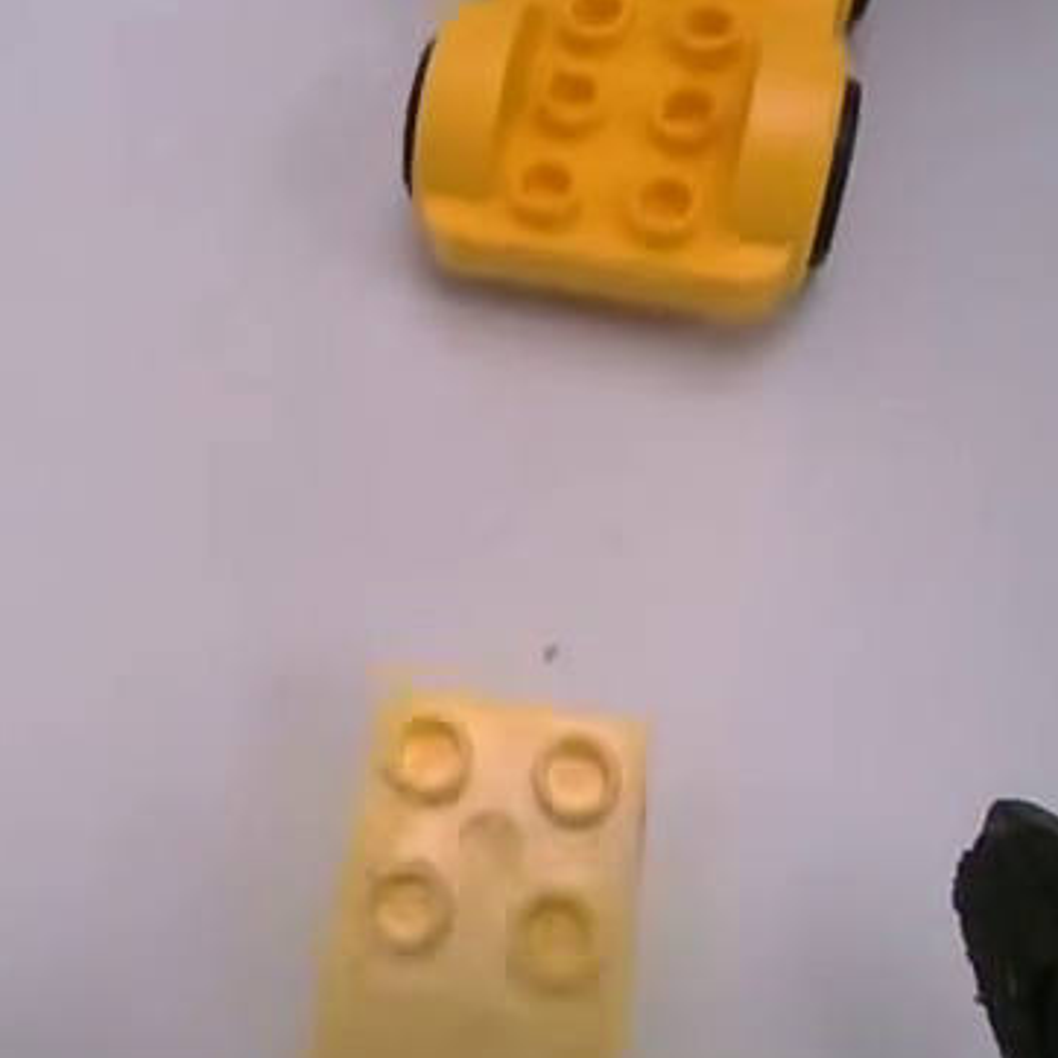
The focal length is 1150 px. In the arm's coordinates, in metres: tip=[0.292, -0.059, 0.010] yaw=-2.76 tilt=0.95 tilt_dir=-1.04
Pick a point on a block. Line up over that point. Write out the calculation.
Block: pixel (486, 907)
Going straight down, the gripper lands at: (453, 902)
Offset right in the picture ≈ 0.003 m
Offset up in the picture ≈ 0.000 m
Picture right, in the arm's axes = (cos(yaw), sin(yaw)) = (cos(-2.76), sin(-2.76)) = (-0.928, -0.372)
Picture up, in the arm's axes = (-sin(yaw), cos(yaw)) = (0.372, -0.928)
Move = offset right × picture right + offset up × picture up = 0.003 × (-0.928, -0.372) + 0.000 × (0.372, -0.928) = (-0.003, -0.001) m
Target = tip + move = (0.292, -0.059) + (-0.003, -0.001) = (0.289, -0.060) m
Length of the move = √((-0.003)² + (-0.001)²) = 0.003 m
Lined up before the move (within 0.02 m)? 0.003 < 0.02, so yes
